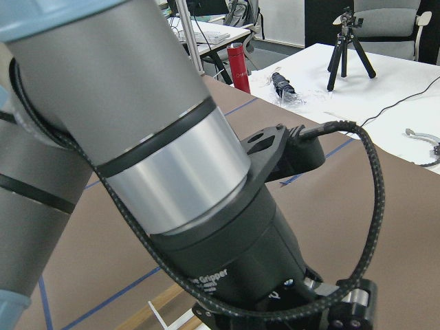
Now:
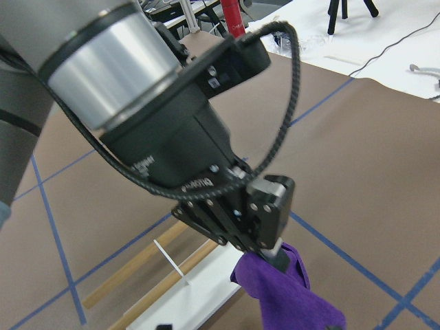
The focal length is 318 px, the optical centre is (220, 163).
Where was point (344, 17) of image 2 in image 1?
[343, 75]
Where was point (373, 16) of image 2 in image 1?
[371, 77]
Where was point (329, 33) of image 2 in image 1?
[329, 89]
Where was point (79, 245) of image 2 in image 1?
[64, 290]
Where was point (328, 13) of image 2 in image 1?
[328, 70]
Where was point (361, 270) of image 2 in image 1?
out of view
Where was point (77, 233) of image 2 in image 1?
[63, 277]
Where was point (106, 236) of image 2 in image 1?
[94, 283]
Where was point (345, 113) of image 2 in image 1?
[344, 174]
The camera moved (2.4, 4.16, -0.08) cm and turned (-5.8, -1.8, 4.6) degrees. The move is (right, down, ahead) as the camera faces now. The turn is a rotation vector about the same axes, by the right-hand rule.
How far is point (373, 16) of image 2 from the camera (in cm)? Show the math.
In image 1: (371, 77)
Lens distortion: small
Corrected for the turn = (371, 77) rotated by (5.8, 1.8, -4.6) degrees = (380, 27)
Parallax in y = 27 − 16 = 11 px
Pixels from centre = 27 − 163 = -136 px
Depth = (focal length × move down − pixels from centre × move ahead) ÷ parallax = (318 × 4.16 − (-136) × (-0.08)) ÷ 11 = (1322.88 − 10.88) ÷ 11 = 1312 ÷ 11 = 119.3 cm
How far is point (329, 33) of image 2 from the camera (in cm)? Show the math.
In image 1: (329, 89)
Lens distortion: small
Corrected for the turn = (329, 89) rotated by (5.8, 1.8, -4.6) degrees = (336, 44)
Parallax in y = 44 − 33 = 11 px
Pixels from centre = 44 − 163 = -119 px
Depth = (focal length × move down − pixels from centre × move ahead) ÷ parallax = (318 × 4.16 − (-119) × (-0.08)) ÷ 11 = (1322.88 − 9.52) ÷ 11 = 1313.36 ÷ 11 = 119.4 cm
